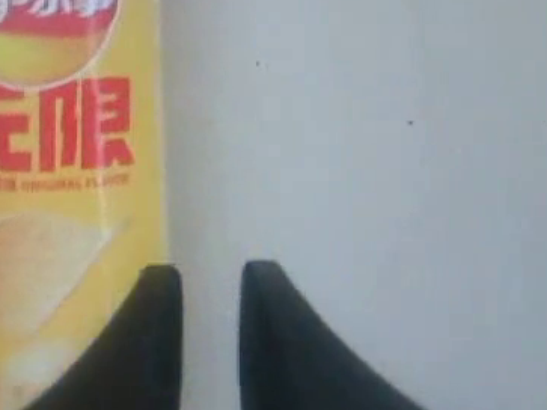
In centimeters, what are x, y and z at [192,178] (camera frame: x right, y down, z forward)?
(-3.1, -1.0, 28.2)

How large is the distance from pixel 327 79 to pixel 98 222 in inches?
4.19

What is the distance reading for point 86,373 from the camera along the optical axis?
9.9 cm

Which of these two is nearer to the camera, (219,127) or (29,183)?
(29,183)

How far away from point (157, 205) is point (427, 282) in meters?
0.112

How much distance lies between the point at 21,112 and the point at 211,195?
0.319ft

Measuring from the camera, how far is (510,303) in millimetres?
283

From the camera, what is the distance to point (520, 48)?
0.881 feet

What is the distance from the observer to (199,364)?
0.292m

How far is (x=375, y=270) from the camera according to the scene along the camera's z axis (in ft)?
0.931

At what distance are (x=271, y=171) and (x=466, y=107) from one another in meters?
0.073

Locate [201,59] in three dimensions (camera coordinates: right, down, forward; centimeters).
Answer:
(-2.7, -5.5, 27.5)

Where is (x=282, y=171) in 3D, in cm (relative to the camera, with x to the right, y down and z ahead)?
(0.3, -1.3, 28.0)

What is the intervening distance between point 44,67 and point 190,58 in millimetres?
86

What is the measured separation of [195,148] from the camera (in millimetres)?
280

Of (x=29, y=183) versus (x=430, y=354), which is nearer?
(x=29, y=183)

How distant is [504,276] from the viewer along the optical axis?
28.2cm

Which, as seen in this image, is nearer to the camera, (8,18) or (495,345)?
(8,18)

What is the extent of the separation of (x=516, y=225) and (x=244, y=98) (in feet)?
0.355

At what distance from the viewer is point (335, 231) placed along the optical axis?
0.282 metres

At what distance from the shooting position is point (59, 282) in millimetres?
213
